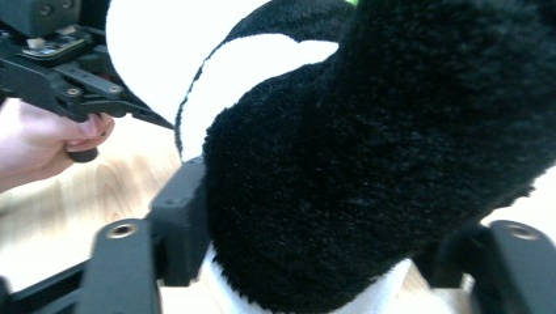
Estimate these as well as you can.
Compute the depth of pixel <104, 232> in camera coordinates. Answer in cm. Roughly 6.5 cm from the viewpoint.
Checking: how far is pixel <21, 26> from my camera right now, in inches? Around 7.1 in.
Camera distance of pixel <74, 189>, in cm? Depth: 32.1 cm.
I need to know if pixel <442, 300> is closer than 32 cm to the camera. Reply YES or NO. YES
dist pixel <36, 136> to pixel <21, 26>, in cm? The distance is about 7.9 cm.
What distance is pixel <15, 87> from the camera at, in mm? Approximately 182 mm.
